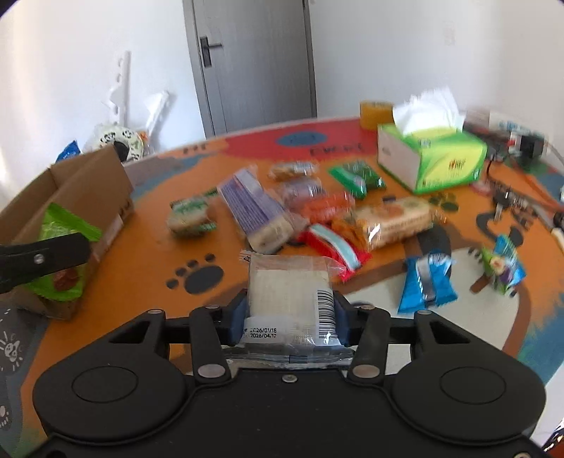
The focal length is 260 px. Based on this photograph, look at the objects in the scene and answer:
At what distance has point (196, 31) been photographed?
1.32 m

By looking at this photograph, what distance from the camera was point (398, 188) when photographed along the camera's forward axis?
11.95 inches

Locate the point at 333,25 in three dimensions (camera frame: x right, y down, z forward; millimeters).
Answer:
(262, -1215, 1184)

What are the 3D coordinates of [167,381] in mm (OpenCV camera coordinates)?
(-28, 34, 49)

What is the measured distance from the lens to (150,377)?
0.161 ft

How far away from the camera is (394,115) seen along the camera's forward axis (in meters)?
0.29

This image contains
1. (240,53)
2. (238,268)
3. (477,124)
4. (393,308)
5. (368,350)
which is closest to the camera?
(368,350)

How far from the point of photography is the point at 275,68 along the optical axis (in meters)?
1.64

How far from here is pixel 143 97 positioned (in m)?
1.47

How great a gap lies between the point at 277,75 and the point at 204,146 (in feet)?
4.96

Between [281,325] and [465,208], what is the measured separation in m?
0.27

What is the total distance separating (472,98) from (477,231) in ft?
2.05

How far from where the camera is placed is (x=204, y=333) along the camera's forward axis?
7.4 centimetres

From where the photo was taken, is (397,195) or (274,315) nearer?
(274,315)

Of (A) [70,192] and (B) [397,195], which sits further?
(B) [397,195]

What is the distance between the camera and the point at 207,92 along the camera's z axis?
5.290 ft

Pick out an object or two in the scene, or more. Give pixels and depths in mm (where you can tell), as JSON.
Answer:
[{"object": "colourful mat", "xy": [158, 246], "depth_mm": 262}, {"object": "clear-wrapped white bread packet", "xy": [289, 292]}, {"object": "purple packet", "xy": [257, 208], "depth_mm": 241}, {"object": "green tissue box", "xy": [433, 158], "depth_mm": 257}, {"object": "yellow tape roll", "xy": [373, 112], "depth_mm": 475}, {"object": "charger", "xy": [521, 148]}]

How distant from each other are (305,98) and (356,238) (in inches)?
75.21
